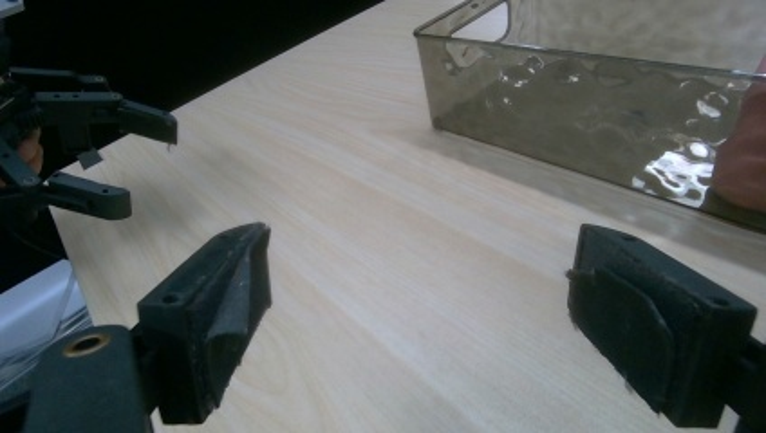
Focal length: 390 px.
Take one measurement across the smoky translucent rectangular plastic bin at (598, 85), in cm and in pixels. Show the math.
Actual size ≈ 18.3 cm
Edge pixels: (432, 115), (737, 115)
Apparent size = 737 - 432 = 305 px
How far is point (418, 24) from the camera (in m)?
0.51
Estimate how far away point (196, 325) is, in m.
0.07
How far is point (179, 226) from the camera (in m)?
0.30
